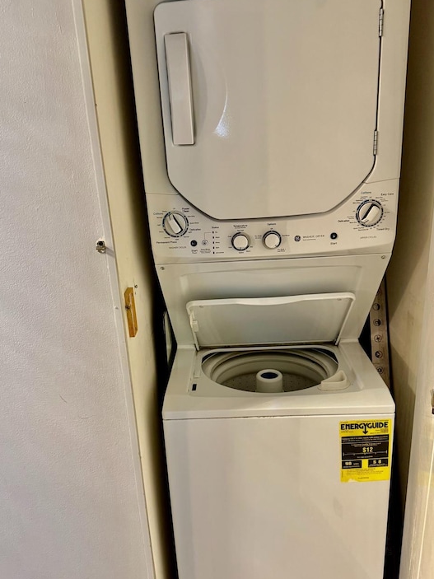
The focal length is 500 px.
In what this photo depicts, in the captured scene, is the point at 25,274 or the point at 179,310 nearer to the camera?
the point at 25,274

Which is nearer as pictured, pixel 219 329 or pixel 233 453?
pixel 233 453

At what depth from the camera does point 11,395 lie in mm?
1132

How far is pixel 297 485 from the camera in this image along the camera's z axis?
4.10ft

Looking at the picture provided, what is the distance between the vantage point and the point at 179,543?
1319mm

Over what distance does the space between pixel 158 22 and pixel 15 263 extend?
1.98 ft

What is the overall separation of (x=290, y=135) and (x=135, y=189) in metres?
0.40

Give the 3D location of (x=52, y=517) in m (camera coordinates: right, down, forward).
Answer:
(-0.41, 0.57, 1.23)

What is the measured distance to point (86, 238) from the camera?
102 centimetres

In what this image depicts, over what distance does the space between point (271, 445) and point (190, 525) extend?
33 cm

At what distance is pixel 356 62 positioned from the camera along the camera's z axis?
3.65 feet

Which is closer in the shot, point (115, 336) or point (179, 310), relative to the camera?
point (115, 336)

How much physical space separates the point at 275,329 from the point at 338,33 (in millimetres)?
763

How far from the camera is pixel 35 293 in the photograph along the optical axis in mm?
1058

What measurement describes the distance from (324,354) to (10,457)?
2.98ft

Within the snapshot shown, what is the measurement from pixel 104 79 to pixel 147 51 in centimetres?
17

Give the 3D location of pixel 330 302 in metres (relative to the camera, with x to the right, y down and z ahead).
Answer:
(0.31, 0.04, 1.36)

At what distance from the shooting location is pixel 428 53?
1.22 metres

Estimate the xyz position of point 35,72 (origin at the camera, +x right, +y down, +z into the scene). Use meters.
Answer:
(-0.33, -0.40, 0.93)

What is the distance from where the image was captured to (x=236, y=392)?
4.19ft

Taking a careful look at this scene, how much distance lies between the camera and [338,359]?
1.43 metres
